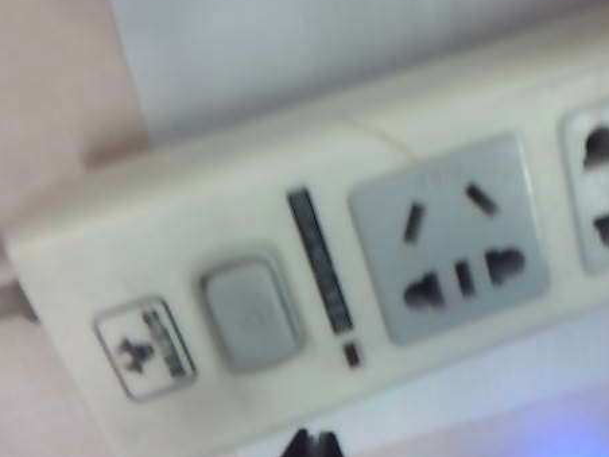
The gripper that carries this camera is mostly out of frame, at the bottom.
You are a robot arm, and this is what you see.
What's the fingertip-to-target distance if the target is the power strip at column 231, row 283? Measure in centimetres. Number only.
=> 3.1
